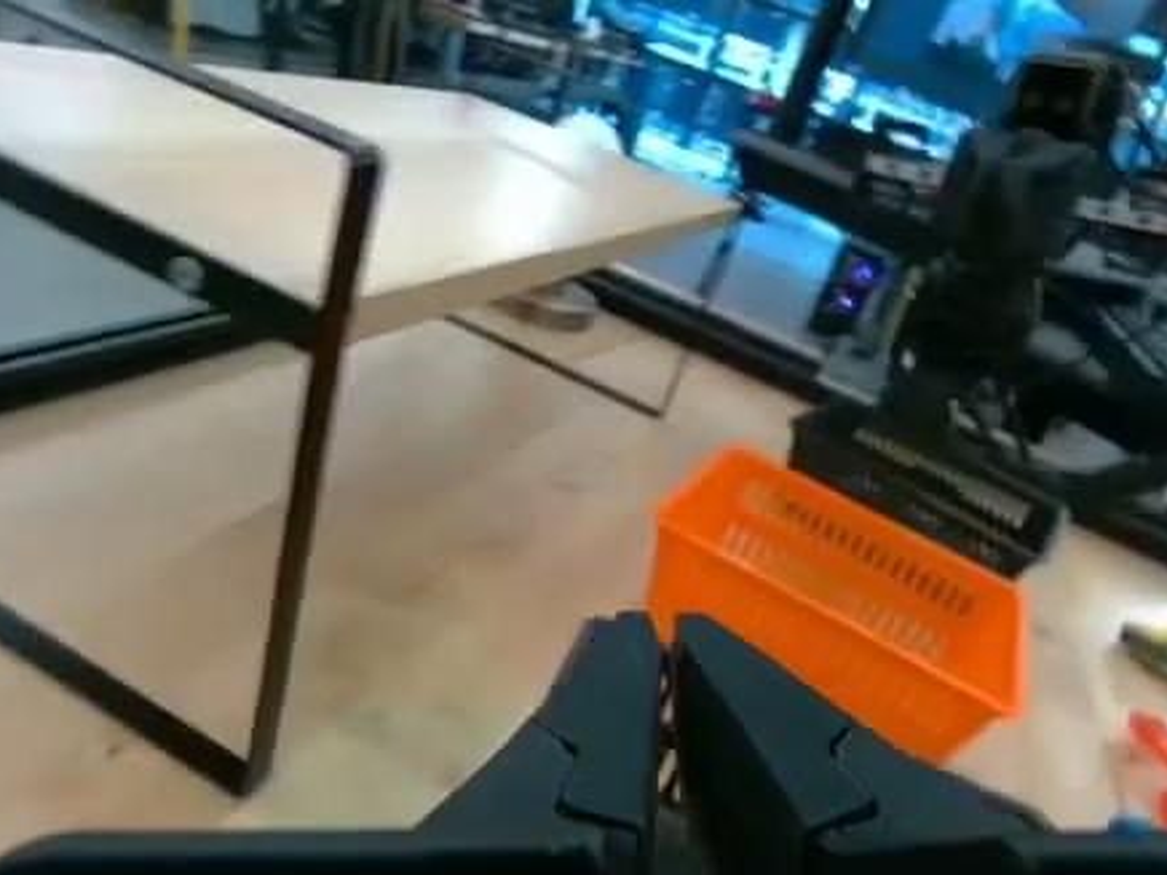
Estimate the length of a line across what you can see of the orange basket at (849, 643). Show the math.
Physical size ≈ 14.9 cm
Edge pixels: (659, 522), (1020, 691)
Apparent size = √((1020 − 659)² + (691 − 522)²) = 399 px
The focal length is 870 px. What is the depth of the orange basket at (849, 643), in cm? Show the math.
Depth = focal length × physical size / apparent size = 870 × 14.9 / 399 = 32.5 cm
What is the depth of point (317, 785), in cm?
26.0
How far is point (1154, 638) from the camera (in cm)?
50.3
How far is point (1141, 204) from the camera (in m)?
0.481
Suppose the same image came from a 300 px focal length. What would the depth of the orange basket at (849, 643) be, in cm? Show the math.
Depth = focal length × physical size / apparent size = 300 × 14.9 / 399 = 11.2 cm
